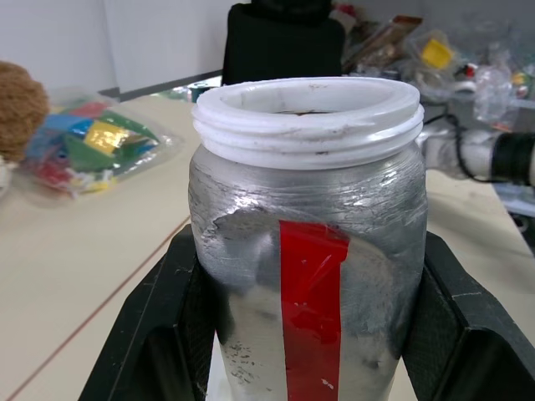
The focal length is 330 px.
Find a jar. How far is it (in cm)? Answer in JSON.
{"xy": [309, 204], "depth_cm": 5.6}
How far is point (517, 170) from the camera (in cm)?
33.3
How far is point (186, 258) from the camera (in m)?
0.07
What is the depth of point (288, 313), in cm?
6.3
